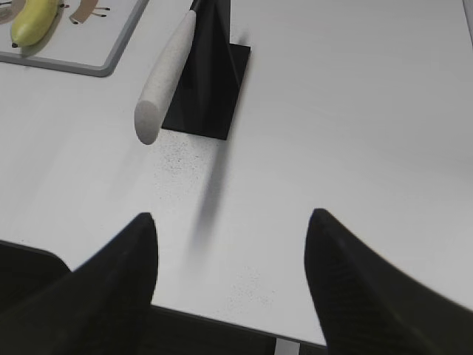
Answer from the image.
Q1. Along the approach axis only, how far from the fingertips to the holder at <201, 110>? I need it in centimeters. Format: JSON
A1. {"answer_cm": 28.1}

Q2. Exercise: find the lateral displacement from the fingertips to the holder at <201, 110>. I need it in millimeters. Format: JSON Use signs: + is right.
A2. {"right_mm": -31}

